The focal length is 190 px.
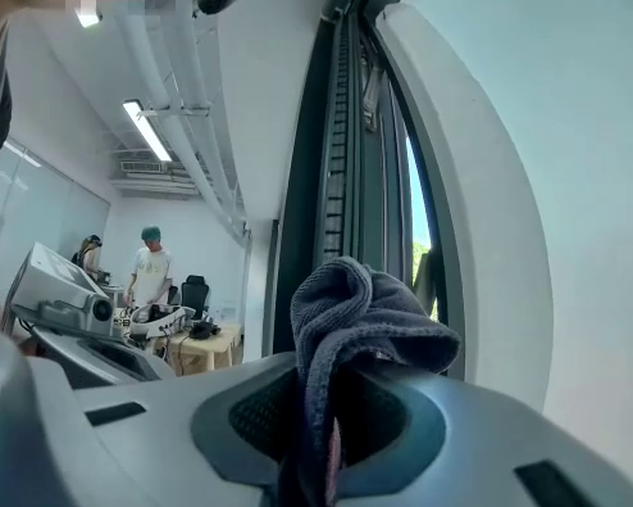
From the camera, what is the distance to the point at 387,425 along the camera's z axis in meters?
0.061

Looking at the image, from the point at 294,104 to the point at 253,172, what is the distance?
552mm

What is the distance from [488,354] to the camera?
0.444 ft

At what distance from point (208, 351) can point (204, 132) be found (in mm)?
1351

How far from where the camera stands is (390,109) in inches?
8.67

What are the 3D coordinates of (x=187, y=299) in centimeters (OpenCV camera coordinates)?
(-226.2, 79.0, 301.5)

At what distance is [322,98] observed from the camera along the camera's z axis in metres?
0.200

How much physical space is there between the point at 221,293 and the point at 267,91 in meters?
3.494

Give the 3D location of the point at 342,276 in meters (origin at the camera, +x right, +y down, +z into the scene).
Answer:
(0.014, 0.012, 0.099)

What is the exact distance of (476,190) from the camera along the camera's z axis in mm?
158

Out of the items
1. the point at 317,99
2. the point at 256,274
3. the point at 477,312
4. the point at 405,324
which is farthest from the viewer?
the point at 256,274

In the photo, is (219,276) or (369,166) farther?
(219,276)

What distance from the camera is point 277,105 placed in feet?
1.916

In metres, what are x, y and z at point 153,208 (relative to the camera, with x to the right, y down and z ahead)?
(-3.368, -0.943, 3.313)

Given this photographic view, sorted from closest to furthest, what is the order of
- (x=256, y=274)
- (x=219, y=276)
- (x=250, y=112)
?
(x=250, y=112) < (x=256, y=274) < (x=219, y=276)

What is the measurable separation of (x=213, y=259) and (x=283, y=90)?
3.487 m

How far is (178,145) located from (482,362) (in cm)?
164.7

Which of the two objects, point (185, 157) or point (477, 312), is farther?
point (185, 157)

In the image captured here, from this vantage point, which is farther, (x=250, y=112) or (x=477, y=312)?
(x=250, y=112)

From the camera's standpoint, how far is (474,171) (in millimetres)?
158

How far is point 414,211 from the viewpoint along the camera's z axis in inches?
8.34

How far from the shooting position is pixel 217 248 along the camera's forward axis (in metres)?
3.453

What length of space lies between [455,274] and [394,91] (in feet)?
0.782
